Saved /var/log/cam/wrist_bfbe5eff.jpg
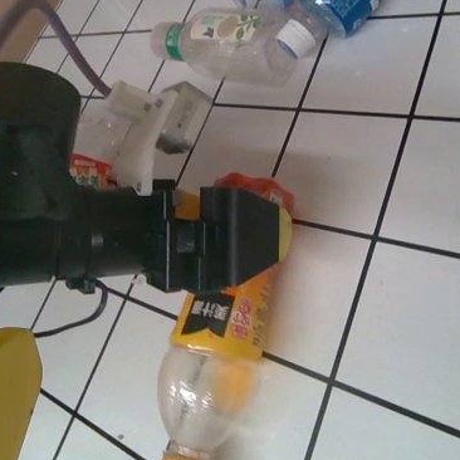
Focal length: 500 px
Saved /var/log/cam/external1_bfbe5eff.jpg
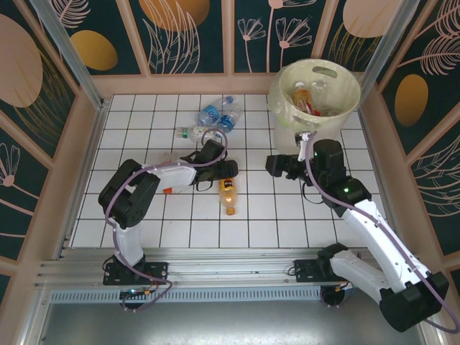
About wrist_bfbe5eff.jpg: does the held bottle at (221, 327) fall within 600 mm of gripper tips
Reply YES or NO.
YES.
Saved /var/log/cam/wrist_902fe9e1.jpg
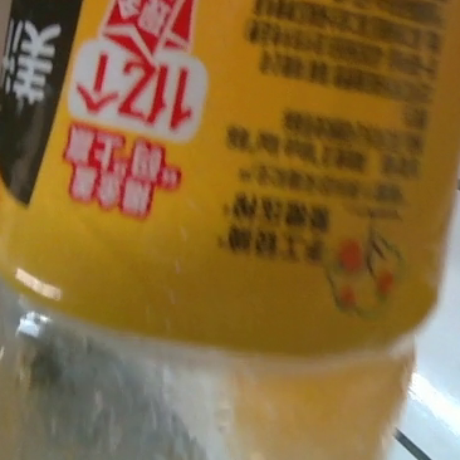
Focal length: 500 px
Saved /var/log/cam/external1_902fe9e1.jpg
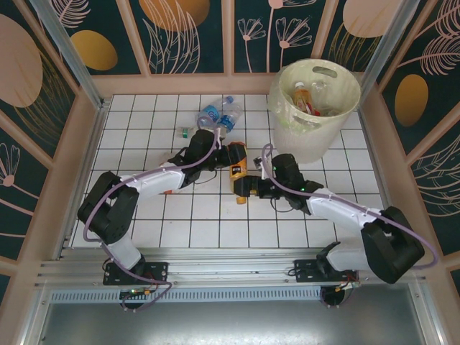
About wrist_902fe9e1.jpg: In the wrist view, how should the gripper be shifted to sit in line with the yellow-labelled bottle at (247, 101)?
Left 2 mm and up 57 mm.
